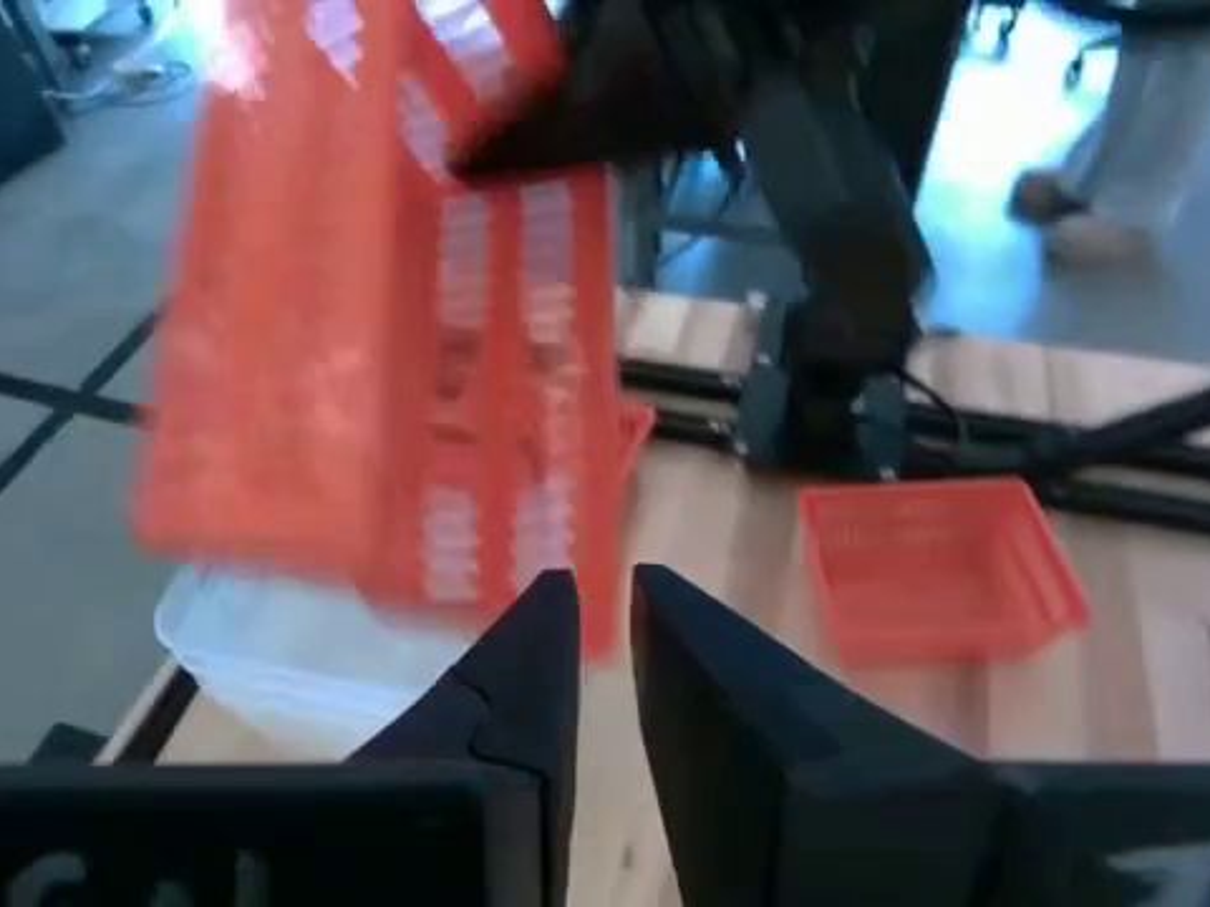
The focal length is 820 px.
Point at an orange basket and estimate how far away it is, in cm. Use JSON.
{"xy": [946, 583], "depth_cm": 56.2}
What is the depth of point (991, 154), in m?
2.351
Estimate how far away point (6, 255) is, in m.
2.651
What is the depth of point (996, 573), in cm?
55.7
